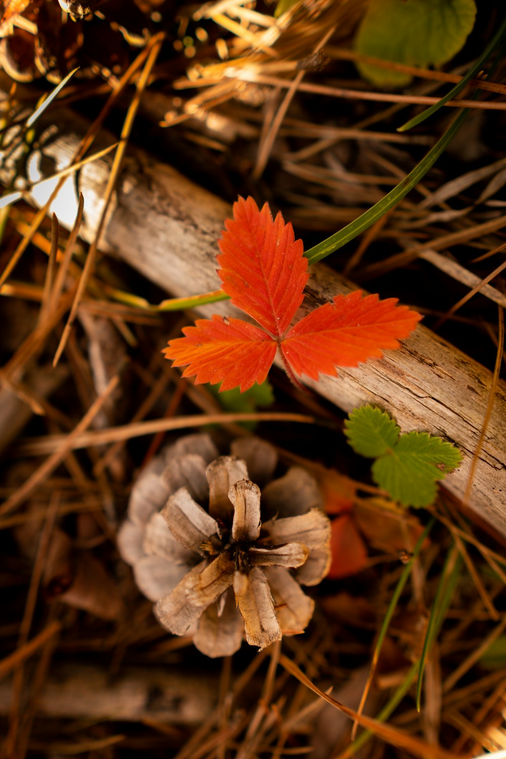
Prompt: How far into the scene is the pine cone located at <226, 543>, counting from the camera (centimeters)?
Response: 13.3 cm

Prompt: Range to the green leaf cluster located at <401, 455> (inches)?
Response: 5.4 in

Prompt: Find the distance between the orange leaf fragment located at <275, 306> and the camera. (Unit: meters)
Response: 0.128 m

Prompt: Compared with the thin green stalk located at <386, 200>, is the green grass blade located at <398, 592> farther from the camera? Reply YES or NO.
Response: YES

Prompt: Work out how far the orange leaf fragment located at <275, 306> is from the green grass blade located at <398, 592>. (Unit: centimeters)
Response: 8.6 cm

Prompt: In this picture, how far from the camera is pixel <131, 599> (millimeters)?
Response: 187 mm

